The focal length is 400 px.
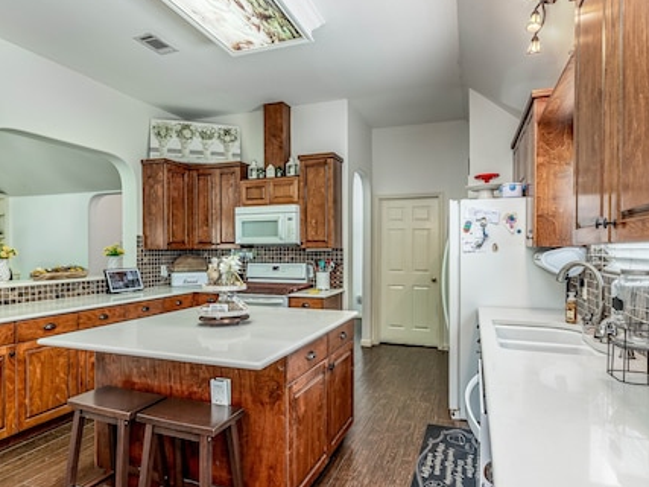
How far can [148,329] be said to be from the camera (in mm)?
2273

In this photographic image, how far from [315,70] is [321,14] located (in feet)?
3.03

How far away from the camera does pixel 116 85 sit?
4277 millimetres

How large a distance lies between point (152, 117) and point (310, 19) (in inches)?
107

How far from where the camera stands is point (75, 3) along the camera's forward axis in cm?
289

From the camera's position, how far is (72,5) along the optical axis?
114 inches

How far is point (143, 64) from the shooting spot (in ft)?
12.4

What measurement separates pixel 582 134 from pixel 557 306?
196 cm

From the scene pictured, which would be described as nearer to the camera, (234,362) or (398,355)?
(234,362)

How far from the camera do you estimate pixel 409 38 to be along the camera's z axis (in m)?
3.31

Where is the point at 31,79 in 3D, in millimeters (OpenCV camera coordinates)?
(-2487, -1384, 3561)

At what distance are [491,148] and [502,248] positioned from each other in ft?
4.89

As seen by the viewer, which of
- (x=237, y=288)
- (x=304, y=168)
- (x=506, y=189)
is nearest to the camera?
(x=237, y=288)

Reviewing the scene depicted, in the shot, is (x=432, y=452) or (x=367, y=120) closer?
(x=432, y=452)

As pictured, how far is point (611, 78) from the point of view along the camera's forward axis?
1064 millimetres

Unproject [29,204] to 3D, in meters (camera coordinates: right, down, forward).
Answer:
(-4.86, -0.63, 6.85)

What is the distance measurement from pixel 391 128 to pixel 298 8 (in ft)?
10.1

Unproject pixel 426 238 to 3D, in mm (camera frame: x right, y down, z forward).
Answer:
(1380, -65, 5386)

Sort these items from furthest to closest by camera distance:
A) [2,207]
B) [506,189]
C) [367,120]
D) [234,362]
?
[2,207], [367,120], [506,189], [234,362]

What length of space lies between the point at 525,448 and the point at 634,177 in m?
0.67

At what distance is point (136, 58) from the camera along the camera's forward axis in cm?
367

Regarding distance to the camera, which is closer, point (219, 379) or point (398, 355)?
point (219, 379)

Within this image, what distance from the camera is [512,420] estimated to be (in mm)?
1046
